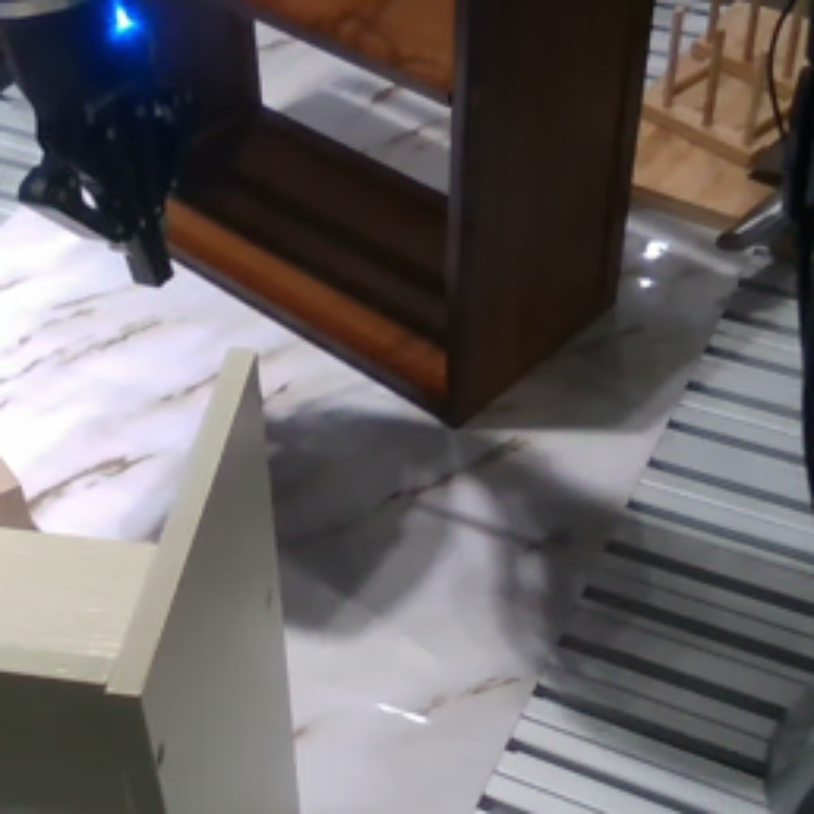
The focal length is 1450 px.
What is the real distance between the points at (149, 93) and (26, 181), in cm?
8.9
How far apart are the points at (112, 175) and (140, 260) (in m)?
0.06
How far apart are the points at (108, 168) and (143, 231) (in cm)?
4.7
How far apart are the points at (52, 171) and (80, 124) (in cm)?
2.9
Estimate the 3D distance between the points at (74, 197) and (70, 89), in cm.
5.6
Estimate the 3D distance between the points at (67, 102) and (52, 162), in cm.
3.1
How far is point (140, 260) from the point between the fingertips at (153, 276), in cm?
2.3
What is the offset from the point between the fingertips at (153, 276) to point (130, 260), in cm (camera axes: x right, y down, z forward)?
-1.0, -0.4, -2.4
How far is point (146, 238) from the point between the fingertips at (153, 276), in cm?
3.3
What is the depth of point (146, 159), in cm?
79.5
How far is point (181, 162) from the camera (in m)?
0.82
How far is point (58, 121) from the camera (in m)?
0.75
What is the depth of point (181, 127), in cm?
81.7
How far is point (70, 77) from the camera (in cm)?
72.9
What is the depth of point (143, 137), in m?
0.79
